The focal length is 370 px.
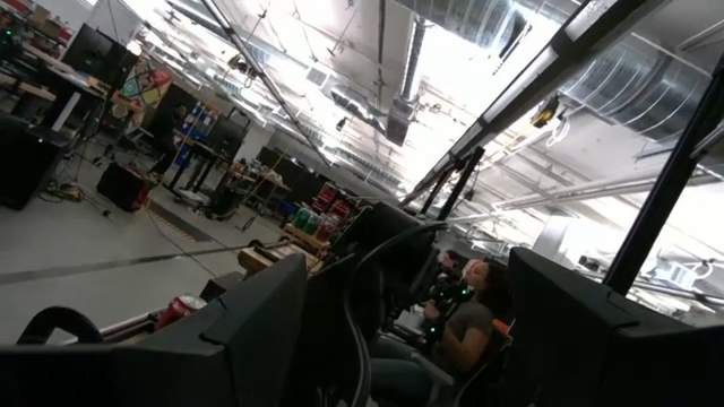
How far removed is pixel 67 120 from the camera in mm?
3417

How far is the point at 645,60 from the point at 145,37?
5.897 metres

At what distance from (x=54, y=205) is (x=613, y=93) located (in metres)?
4.398

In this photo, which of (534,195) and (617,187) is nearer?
(617,187)

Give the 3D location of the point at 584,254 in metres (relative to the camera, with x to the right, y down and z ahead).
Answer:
(3.015, 0.664, 4.986)

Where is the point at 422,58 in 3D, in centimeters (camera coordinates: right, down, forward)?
(57.3, -145.9, 359.3)

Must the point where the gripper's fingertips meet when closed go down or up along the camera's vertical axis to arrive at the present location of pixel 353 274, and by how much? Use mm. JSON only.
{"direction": "down", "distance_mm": 29}

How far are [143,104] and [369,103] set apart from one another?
317.1 centimetres

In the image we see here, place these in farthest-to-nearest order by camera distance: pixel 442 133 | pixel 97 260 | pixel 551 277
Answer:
1. pixel 442 133
2. pixel 97 260
3. pixel 551 277

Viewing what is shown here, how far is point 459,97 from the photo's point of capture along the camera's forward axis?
12.862 feet

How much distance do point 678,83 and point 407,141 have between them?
11.819 ft

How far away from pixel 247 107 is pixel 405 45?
111.85 inches

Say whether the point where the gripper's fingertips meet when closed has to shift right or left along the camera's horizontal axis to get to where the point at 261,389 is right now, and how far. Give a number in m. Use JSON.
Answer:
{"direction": "left", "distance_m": 0.031}

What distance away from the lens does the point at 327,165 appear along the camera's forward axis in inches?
228.97

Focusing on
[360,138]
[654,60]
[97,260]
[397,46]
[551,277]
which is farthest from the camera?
[360,138]

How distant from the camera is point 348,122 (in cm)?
562.4

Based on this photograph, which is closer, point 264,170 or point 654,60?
point 654,60

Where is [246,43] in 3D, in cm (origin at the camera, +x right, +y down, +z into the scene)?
(-169.9, -234.4, 523.9)

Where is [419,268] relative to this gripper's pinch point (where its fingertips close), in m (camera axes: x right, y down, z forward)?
(0.037, 0.034, 0.205)

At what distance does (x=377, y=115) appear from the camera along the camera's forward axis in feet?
17.556

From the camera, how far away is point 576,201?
4.492 metres

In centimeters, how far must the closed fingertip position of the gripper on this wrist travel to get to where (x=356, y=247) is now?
20.8

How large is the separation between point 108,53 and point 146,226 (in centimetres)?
177.0

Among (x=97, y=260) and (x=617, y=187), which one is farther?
(x=617, y=187)

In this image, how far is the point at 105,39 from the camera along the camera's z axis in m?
3.584

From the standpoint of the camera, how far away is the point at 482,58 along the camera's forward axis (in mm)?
3086

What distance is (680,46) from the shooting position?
2.046m
